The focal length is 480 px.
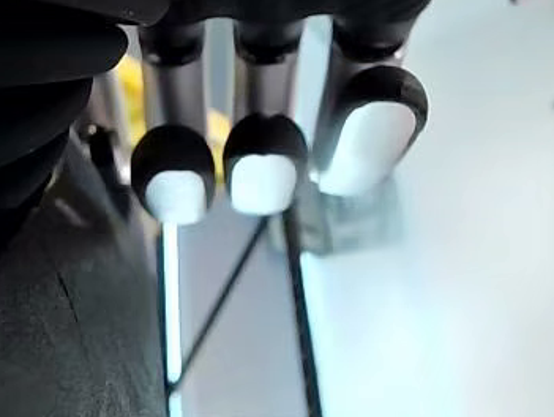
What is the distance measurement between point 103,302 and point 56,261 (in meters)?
0.013

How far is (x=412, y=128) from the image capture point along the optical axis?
0.366 feet

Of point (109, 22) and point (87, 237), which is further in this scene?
point (87, 237)

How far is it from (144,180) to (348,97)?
0.163ft

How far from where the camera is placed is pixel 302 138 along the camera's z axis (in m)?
0.120

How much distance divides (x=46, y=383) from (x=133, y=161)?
0.057 m

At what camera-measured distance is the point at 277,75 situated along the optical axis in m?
0.109

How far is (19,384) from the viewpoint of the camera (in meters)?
0.066

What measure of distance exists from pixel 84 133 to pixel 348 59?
0.061 metres

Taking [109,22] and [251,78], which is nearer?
[109,22]

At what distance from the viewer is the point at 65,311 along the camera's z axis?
3.15 inches

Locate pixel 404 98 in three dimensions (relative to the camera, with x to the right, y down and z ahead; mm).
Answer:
(26, -23, 106)

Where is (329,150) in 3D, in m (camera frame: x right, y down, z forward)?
(0.012, -0.014, 0.118)

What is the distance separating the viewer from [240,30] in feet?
0.331

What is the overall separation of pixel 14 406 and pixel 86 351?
0.018 m

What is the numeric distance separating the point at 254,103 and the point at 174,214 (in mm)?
33

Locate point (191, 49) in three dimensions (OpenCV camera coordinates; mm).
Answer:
(-19, -35, 103)

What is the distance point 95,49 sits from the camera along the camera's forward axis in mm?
61

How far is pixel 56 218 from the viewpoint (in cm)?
8.7

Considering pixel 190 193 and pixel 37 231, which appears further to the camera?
pixel 190 193

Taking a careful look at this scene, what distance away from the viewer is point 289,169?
0.382 ft
